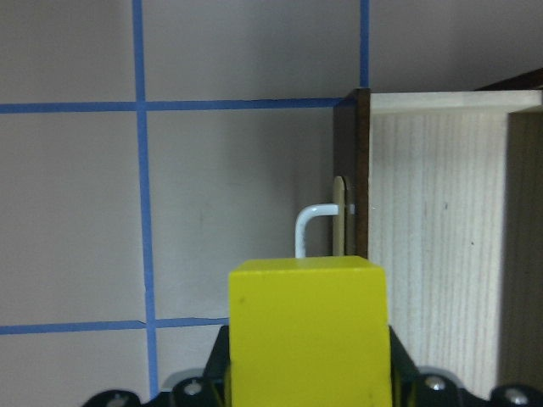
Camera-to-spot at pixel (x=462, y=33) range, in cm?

About 43.5 centimetres.

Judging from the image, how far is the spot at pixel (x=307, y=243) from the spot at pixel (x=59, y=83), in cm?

About 31.3 centimetres.

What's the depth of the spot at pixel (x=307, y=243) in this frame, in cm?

About 44.5 centimetres.

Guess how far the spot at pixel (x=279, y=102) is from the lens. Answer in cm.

About 42.7 centimetres.

